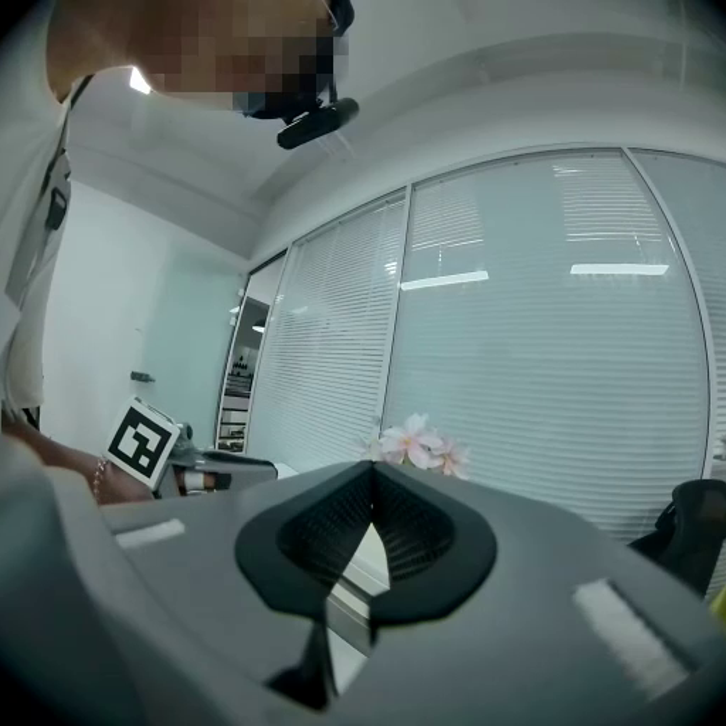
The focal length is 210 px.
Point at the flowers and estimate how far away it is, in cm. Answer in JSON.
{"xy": [417, 443], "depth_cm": 24.7}
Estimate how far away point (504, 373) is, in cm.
57.9
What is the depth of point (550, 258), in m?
0.543
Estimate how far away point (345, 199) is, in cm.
129.9
